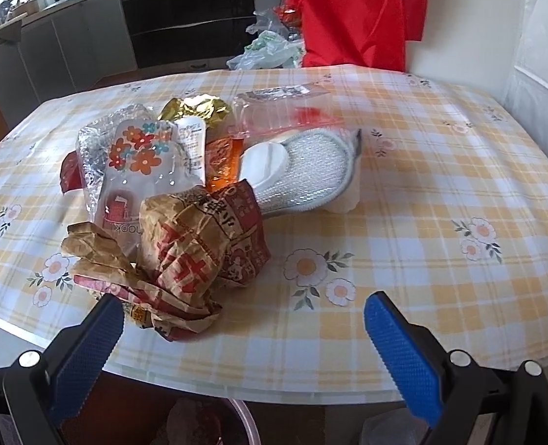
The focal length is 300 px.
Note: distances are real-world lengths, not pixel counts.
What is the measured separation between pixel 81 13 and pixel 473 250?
2.383 metres

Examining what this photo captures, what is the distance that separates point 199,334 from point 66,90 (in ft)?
6.436

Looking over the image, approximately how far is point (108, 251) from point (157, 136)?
0.152 meters

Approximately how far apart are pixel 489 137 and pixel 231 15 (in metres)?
1.763

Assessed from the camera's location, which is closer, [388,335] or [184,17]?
[388,335]

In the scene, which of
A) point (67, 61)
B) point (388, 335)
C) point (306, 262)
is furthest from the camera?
point (67, 61)

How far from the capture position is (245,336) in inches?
8.77

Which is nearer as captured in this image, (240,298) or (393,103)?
(240,298)

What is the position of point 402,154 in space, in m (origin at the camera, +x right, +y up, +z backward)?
(0.172, 0.088, -0.368)

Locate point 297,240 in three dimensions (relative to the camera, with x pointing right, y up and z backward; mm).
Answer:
(22, -17, -283)

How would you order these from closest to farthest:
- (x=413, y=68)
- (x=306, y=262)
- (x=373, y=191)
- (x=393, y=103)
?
(x=306, y=262) < (x=373, y=191) < (x=393, y=103) < (x=413, y=68)

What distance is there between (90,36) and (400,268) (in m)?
2.352

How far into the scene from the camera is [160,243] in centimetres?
21.1

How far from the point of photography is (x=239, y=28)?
5.394ft

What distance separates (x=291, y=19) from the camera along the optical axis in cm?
116.8

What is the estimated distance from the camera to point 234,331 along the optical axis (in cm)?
22.5

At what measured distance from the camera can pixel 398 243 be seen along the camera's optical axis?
0.276 meters

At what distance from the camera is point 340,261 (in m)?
0.266

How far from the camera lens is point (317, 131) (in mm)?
285

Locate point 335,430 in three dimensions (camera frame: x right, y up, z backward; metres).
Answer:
(0.136, -0.421, -0.499)

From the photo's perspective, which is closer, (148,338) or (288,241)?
(148,338)

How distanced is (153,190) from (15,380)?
24.6 cm

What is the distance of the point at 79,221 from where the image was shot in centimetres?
30.7
